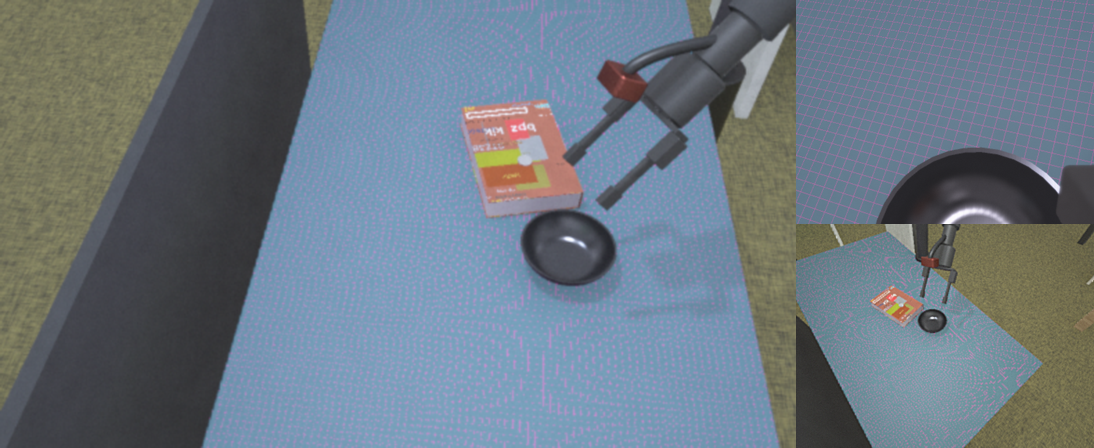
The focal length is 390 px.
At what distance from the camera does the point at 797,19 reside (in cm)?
35.5

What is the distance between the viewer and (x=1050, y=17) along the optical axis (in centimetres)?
30.9

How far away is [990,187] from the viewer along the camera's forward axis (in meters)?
0.250

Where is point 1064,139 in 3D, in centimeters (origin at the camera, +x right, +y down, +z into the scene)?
(8.1, 1.9, 26.7)

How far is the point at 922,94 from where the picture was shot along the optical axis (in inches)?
11.79

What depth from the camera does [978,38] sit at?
0.312 meters

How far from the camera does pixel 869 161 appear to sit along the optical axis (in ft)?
0.928

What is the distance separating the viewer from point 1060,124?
0.891 ft

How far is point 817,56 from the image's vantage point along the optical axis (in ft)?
1.091

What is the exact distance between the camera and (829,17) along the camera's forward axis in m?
0.349

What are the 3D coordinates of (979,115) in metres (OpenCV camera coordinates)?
(0.025, 0.003, 0.284)
